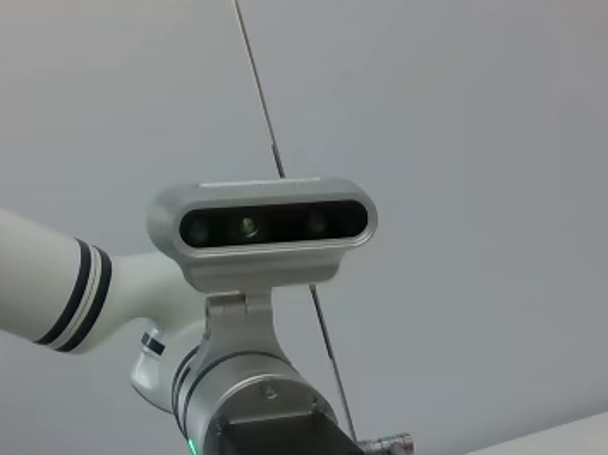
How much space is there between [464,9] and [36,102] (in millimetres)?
355

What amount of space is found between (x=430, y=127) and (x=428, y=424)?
251 mm

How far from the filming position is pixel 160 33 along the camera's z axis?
84.8 centimetres

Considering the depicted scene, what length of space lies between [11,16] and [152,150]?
149 mm

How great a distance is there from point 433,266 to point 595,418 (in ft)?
0.63

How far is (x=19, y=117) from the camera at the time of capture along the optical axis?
838 mm

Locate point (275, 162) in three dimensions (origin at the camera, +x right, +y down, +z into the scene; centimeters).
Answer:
(-2.3, -5.4, 85.8)

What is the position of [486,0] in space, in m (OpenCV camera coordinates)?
(0.151, -0.187, 0.873)

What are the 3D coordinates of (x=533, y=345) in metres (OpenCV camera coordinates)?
(0.196, 0.101, 0.881)

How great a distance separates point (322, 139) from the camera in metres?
0.86

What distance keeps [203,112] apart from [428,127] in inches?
7.33

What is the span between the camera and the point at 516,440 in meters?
0.87

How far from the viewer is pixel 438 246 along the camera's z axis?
2.864 feet

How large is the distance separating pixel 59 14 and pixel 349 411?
0.40m

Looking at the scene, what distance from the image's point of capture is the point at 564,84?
881 millimetres

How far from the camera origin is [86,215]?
0.84m

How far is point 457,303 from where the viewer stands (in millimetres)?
875

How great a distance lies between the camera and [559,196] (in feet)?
2.89
